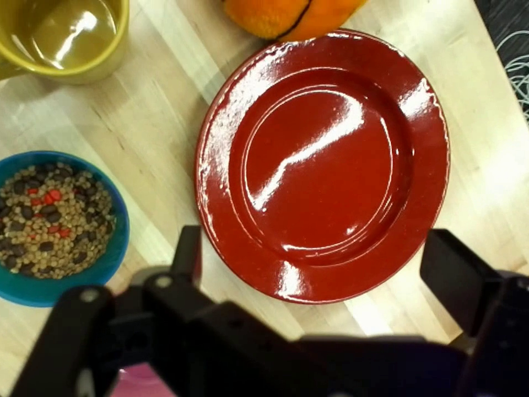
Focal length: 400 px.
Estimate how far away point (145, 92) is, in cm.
35.1
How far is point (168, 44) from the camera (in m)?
0.350
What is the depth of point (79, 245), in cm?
33.3
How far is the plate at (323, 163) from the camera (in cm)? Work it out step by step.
True span: about 24.9 cm
Edge pixels: (196, 195), (448, 142)
Span in the image = sqrt((448 - 196)^2 + (195 - 142)^2) = 258 px
Depth = focal length * true span / span in the image = 400 * 24.9 / 258 = 38.6 cm
